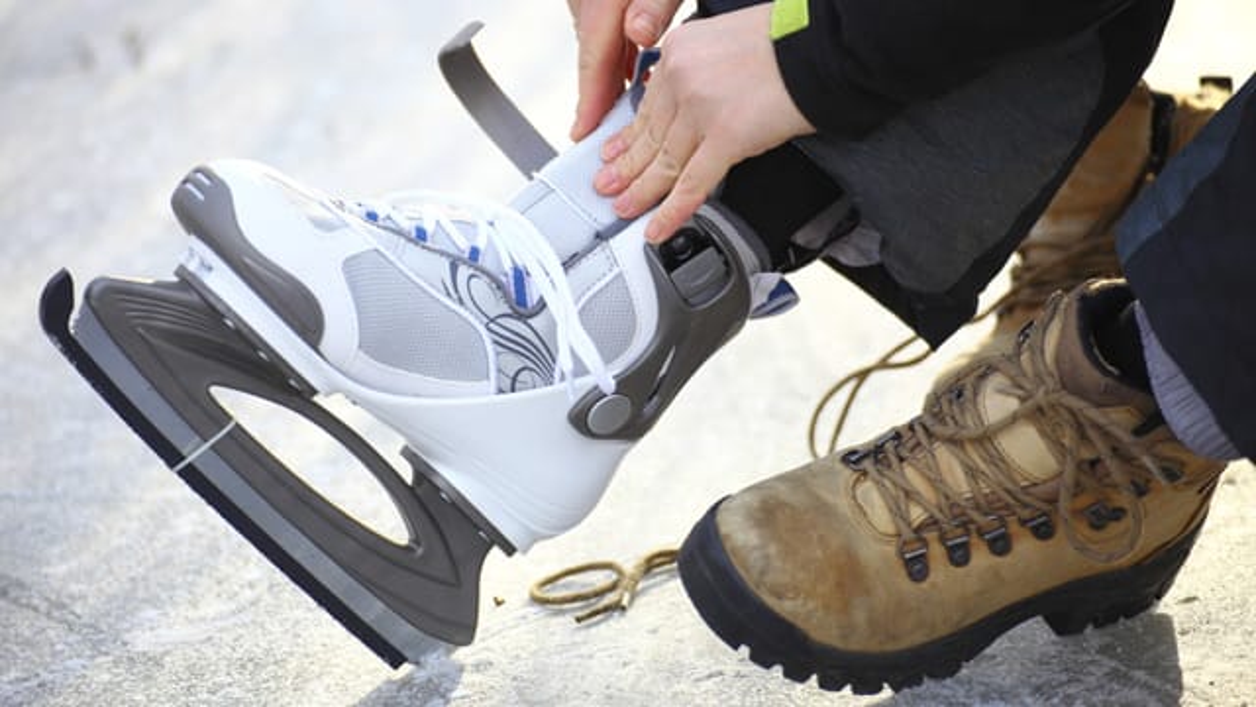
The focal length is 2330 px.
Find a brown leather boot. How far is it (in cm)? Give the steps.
Location: (962, 521)
Edges: (707, 623), (1170, 435)
Span in pixels = √((1170 − 707)² + (623 − 435)²) = 500 px
Physical span ≈ 26.7 cm
Distance = focal length × physical span ÷ span in pixels = 2330 × 26.7 ÷ 500 = 124.4 cm
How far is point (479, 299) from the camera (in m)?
1.277
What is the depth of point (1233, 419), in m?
1.109
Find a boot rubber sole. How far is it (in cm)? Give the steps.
Location: (917, 660)
Edges: (705, 621), (1168, 590)
Span in pixels = √((1168 − 705)² + (621 − 590)²) = 464 px
Physical span ≈ 24.8 cm
Distance = focal length × physical span ÷ span in pixels = 2330 × 24.8 ÷ 464 = 124.5 cm
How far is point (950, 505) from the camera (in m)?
1.249
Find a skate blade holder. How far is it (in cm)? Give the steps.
Location: (260, 488)
Edges: (52, 279), (471, 633)
Span in pixels = √((471 − 52)² + (633 − 279)²) = 549 px
Physical span ≈ 29.5 cm
Distance = focal length × physical span ÷ span in pixels = 2330 × 29.5 ÷ 549 = 125.2 cm
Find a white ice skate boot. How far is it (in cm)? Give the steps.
Location: (420, 360)
Edges: (108, 395), (785, 295)
Span in pixels = √((785 − 108)² + (395 − 295)²) = 684 px
Physical span ≈ 37.3 cm
Distance = focal length × physical span ÷ span in pixels = 2330 × 37.3 ÷ 684 = 127.1 cm
